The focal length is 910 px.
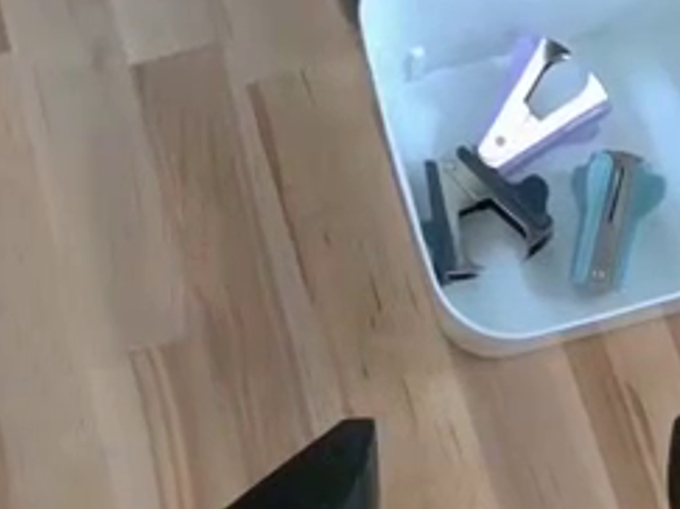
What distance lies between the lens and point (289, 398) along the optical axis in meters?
0.353

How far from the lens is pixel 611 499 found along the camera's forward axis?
33.6 cm

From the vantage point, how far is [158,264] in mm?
369

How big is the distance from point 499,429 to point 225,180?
0.149m

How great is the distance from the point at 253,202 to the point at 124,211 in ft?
0.167

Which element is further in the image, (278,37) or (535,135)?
(278,37)

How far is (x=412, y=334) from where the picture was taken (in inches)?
14.07

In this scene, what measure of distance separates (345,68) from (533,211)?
0.347 ft

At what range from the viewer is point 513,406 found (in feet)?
1.141

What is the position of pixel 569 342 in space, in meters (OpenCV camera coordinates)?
(0.092, 0.035, 0.353)

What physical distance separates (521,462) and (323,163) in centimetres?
14.5

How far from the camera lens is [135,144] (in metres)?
0.383

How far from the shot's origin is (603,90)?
35.5 centimetres

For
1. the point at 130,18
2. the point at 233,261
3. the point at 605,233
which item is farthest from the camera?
the point at 130,18

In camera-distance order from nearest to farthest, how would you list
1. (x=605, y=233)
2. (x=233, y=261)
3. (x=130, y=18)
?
(x=605, y=233)
(x=233, y=261)
(x=130, y=18)

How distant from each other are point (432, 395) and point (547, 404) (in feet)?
0.149

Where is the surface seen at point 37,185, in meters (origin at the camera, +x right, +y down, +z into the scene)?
(-0.119, -0.027, 0.380)

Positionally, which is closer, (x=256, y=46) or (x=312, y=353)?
(x=312, y=353)

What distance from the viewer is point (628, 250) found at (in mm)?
341

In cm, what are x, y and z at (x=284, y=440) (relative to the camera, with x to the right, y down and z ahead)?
(-2.0, 7.1, 34.8)

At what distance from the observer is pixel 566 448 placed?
34.2 centimetres

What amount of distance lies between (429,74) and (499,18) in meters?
0.040

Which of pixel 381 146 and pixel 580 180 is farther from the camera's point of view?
pixel 381 146
